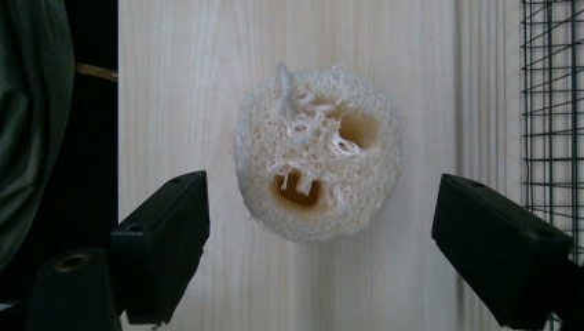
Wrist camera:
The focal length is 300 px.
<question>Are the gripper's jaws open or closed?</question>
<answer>Open, holding nothing</answer>
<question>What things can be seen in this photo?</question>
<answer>A loofah slice on a pale wood-grain surface, two black gripper jaws, a dark wire grid and some dark green fabric.</answer>
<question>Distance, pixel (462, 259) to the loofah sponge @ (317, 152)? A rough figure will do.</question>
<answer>Around 5 cm.</answer>
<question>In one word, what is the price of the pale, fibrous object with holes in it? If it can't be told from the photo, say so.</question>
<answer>Unknown</answer>
